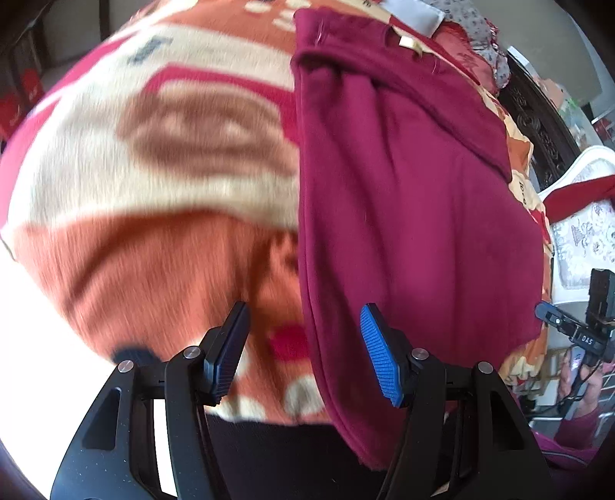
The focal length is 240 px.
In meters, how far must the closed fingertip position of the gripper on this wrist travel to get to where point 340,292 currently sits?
0.03

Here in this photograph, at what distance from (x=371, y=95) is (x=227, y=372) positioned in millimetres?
244

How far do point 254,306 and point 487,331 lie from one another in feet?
0.72

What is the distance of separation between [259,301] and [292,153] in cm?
10.9

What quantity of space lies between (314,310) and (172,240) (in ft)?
0.28

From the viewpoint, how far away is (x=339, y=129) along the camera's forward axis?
0.17 metres

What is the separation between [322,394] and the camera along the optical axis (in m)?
0.12

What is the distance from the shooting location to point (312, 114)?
16.7 cm

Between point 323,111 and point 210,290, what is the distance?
163mm

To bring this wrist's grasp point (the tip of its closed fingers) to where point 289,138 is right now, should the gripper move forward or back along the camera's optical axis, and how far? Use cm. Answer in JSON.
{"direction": "forward", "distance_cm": 3.8}

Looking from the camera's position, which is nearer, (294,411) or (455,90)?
(294,411)

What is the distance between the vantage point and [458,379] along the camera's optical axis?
63 millimetres

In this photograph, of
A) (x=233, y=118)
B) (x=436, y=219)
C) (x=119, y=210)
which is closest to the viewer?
(x=119, y=210)

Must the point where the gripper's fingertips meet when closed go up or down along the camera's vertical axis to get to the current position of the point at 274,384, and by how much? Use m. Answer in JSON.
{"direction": "down", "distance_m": 0.045}

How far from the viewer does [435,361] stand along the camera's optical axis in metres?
0.07

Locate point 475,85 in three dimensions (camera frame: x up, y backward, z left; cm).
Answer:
(36.2, -31.4, -37.3)

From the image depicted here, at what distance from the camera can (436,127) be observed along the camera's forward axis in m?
0.23

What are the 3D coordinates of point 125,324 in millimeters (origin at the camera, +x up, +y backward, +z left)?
(-40, -98, 98)

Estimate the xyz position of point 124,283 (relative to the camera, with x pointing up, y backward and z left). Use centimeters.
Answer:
(-1.7, -10.0, 9.7)

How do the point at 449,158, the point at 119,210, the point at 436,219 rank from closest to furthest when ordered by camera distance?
the point at 119,210, the point at 436,219, the point at 449,158

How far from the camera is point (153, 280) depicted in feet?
0.35

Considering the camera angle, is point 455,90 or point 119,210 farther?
point 455,90

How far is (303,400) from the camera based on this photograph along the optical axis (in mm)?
131

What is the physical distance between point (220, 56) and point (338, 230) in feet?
0.69

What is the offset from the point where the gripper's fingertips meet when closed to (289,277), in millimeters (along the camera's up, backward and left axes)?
(20, -9, 8)

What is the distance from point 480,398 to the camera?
0.162 ft

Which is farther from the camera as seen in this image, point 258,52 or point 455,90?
point 455,90
